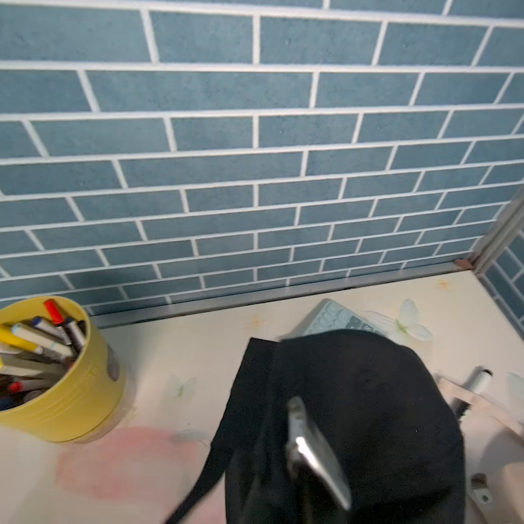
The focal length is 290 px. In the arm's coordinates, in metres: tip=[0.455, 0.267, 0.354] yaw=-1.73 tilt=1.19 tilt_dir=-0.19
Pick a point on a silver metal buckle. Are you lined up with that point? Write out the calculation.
Silver metal buckle: at (315, 454)
Spot straight below the gripper: (266, 519)
Gap right in the picture ≈ 0.007 m
Gap up in the picture ≈ -0.006 m (as if seen from straight overhead; perspective puts the point's pixel above the landing spot)
Picture right, in the arm's axes = (cos(yaw), sin(yaw)) = (cos(-1.73), sin(-1.73)) = (-0.159, -0.987)
Picture up, in the arm's axes = (-sin(yaw), cos(yaw)) = (0.987, -0.159)
Move = gap right * picture right + gap up * picture up = 0.007 * (-0.159, -0.987) + (-0.006) * (0.987, -0.159) = (-0.007, -0.006) m
Goal = tip + move = (0.455, 0.267) + (-0.007, -0.006) = (0.448, 0.261) m
Length of the move = sqrt((-0.007)^2 + (-0.006)^2) = 0.009 m
Lined up (within 0.02 m)? 0.009 < 0.02, so yes
